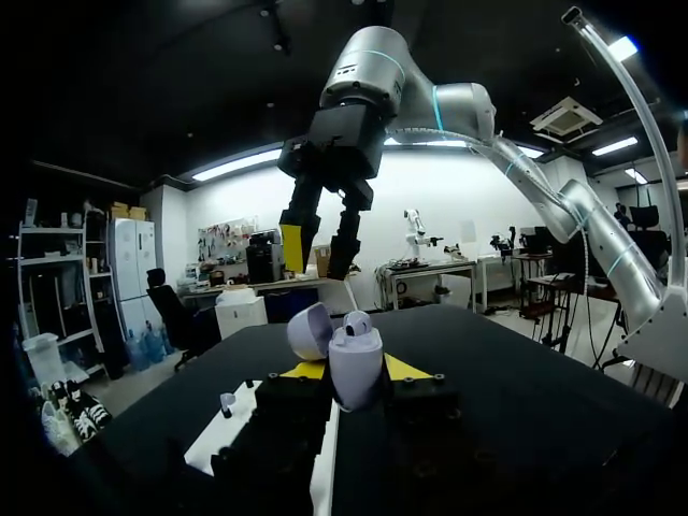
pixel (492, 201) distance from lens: 10 ft
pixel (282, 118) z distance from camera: 8 ft
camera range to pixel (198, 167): 9 ft
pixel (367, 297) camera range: 10 ft
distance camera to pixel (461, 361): 1 ft
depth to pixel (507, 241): 8 ft
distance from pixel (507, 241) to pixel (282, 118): 12 ft
